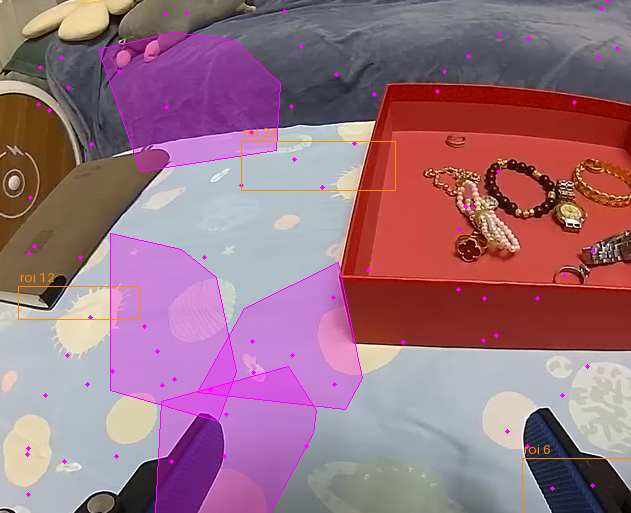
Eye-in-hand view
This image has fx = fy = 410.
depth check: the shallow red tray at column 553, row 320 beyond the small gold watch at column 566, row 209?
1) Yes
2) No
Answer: 2
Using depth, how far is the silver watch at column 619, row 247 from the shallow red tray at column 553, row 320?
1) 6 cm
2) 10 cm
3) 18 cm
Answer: 2
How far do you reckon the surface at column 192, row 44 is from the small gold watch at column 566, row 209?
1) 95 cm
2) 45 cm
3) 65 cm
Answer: 1
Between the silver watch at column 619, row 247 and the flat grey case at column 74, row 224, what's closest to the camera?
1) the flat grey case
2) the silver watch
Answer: 2
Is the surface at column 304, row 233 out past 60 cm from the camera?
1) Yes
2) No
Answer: 2
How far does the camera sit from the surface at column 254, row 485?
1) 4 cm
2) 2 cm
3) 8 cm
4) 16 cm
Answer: 4
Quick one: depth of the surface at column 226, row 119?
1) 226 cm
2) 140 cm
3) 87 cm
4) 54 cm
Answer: 3
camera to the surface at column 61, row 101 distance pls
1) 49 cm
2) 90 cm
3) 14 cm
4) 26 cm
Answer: 2
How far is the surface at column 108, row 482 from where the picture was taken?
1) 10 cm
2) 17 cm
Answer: 2
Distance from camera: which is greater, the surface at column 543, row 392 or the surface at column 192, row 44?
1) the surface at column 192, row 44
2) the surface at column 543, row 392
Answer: 1
